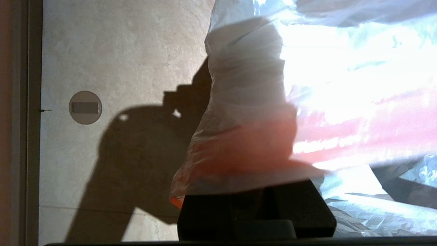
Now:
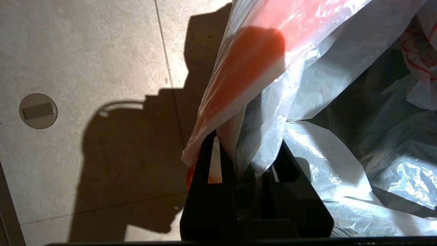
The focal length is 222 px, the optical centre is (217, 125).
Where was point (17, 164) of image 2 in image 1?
[53, 150]
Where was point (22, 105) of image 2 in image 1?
[73, 98]
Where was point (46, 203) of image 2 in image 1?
[67, 193]
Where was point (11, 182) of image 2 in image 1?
[43, 165]
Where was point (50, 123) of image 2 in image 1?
[91, 121]
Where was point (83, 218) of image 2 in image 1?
[96, 216]
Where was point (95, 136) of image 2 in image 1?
[128, 143]
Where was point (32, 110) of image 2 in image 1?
[80, 105]
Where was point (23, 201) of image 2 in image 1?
[48, 185]
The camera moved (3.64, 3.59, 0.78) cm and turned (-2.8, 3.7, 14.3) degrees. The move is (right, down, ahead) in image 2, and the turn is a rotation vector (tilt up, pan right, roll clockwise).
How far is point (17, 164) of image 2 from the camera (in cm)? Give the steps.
Same point in image 1: (53, 150)
Lens distortion: small
With the camera's turn undone = (53, 150) rotated by (2.8, -3.7, -14.3) degrees = (42, 183)
Disparity in x = 42 − 17 = 25 px
Pixels from centre = 42 − 217 = -175 px
Depth = (focal length × move right − pixels from centre × move ahead) / disparity = (222 × 3.64 − (-175) × 0.78) / 25 = (808.08 − (-136.5)) / 25 = 944.58 / 25 = 37.8 cm
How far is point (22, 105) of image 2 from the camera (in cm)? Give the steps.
Same point in image 1: (73, 98)
Lens distortion: small
With the camera's turn undone = (73, 98) rotated by (2.8, -3.7, -14.3) degrees = (48, 126)
Disparity in x = 48 − 22 = 26 px
Pixels from centre = 48 − 217 = -169 px
Depth = (focal length × move right − pixels from centre × move ahead) / disparity = (222 × 3.64 − (-169) × 0.78) / 26 = (808.08 − (-131.82)) / 26 = 939.9 / 26 = 36.1 cm
